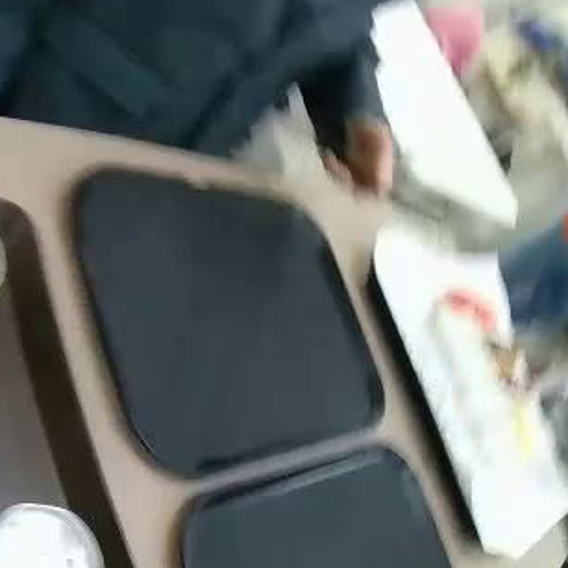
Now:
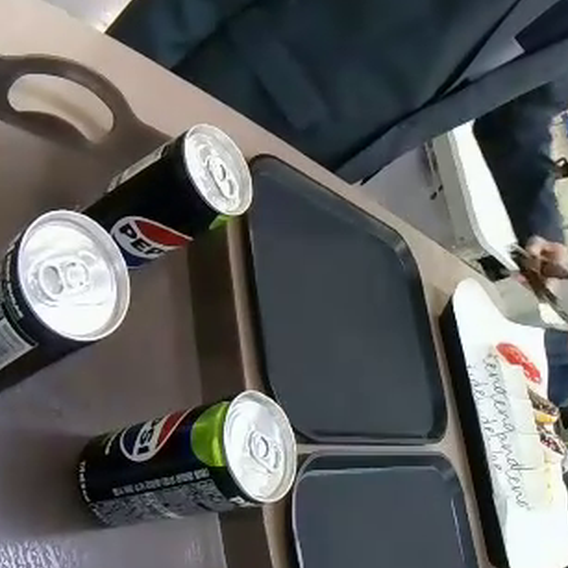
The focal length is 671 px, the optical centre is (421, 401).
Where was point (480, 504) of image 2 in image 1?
[446, 477]
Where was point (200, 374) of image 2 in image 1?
[48, 440]
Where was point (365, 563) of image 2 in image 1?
out of view
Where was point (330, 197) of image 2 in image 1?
[197, 188]
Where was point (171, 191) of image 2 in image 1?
out of view
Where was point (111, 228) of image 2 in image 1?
out of view
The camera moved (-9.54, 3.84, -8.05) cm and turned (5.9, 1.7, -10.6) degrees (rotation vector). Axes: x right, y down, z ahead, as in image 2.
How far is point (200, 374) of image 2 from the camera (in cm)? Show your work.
Same point in image 1: (48, 440)
Lens distortion: too large to triangulate
Depth: about 44.1 cm
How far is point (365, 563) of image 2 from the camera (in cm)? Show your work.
Same point in image 1: out of view, so can't triangulate
Depth: about 56.5 cm
